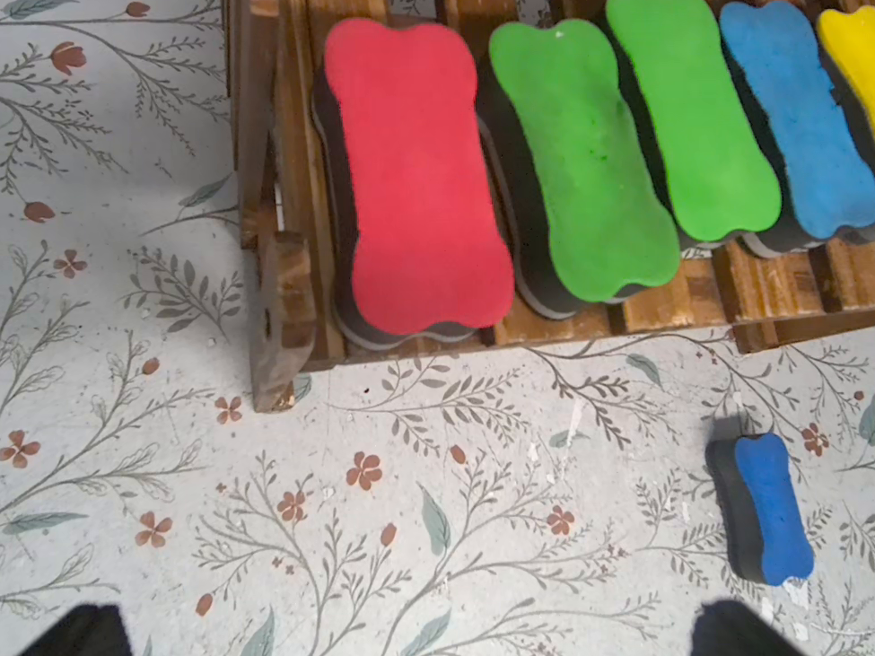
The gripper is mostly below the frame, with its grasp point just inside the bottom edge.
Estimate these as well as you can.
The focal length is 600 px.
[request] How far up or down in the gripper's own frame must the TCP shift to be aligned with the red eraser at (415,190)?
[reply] 1.9 in up
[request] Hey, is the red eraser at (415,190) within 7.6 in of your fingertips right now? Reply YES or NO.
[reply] YES
